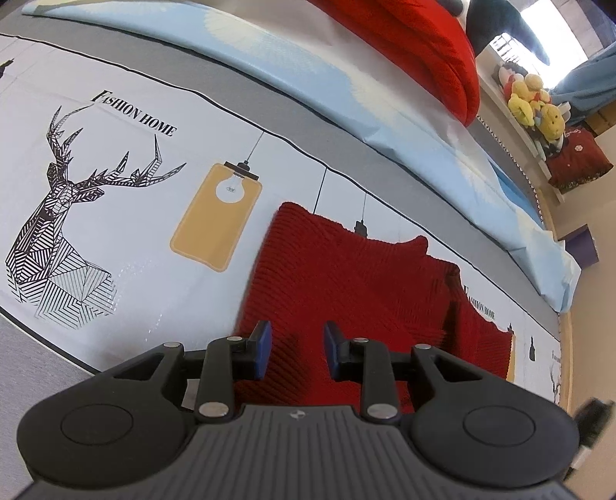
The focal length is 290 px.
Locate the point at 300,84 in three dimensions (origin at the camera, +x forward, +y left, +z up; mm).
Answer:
(387, 2, 267)

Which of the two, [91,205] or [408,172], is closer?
[91,205]

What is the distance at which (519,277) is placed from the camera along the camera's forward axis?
1.932 ft

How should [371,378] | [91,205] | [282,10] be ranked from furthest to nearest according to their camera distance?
[282,10], [91,205], [371,378]

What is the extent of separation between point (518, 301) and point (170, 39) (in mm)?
881

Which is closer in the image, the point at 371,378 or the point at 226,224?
the point at 371,378

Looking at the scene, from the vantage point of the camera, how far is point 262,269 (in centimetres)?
25.0

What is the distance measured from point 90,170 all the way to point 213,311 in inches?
7.43

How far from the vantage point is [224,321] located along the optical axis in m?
0.241

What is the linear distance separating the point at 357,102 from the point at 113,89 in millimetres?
385

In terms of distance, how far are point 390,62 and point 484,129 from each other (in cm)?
69.8

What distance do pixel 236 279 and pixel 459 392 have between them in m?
0.222

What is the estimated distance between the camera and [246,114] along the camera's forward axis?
0.335 m

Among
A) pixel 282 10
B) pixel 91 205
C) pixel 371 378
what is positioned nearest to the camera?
pixel 371 378

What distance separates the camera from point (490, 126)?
2.966 feet

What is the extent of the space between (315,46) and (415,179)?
0.313m

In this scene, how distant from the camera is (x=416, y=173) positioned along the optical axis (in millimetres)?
469

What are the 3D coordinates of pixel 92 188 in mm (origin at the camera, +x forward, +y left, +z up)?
(215, 199, 66)

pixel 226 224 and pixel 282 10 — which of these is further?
pixel 282 10

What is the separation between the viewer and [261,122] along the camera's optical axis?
34.1cm

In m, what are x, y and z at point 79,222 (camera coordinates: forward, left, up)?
(0.201, 0.201, 0.032)

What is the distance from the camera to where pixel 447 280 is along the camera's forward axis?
0.380 meters

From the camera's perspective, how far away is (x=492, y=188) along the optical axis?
613mm
